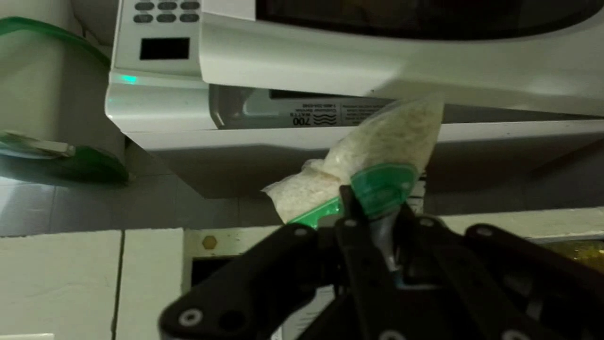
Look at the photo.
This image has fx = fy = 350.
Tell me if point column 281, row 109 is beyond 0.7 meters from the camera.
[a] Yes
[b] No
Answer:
[b] No
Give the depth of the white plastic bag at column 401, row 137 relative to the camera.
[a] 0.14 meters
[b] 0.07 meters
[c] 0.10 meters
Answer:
[a] 0.14 meters
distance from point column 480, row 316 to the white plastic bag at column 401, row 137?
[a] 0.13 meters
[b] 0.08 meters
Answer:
[b] 0.08 meters
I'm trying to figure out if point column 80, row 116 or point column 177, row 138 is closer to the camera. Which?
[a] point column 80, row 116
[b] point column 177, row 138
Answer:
[b] point column 177, row 138
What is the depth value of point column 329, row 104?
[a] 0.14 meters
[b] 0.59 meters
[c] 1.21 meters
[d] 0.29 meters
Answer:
[d] 0.29 meters
